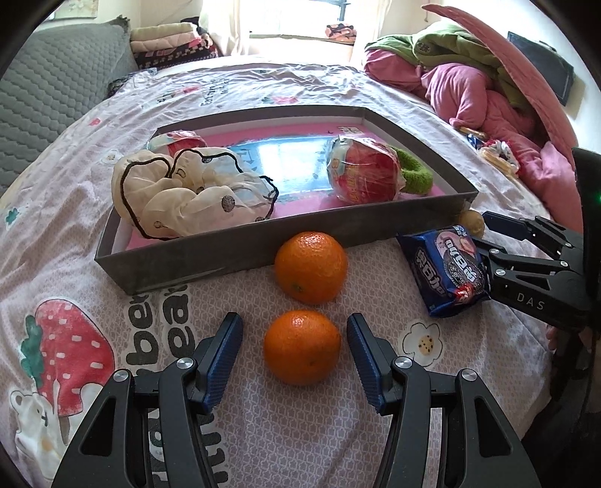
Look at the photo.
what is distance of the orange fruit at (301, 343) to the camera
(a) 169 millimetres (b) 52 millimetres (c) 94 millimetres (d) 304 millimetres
(c)

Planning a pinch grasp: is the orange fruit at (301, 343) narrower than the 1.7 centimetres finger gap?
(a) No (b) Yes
(a)

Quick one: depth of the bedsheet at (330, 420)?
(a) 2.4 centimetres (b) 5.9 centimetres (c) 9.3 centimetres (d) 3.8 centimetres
(c)

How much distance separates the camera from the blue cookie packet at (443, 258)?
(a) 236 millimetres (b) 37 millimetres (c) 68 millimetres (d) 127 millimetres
(d)

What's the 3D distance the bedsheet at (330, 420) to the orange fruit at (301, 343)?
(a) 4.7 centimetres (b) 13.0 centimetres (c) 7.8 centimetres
(a)

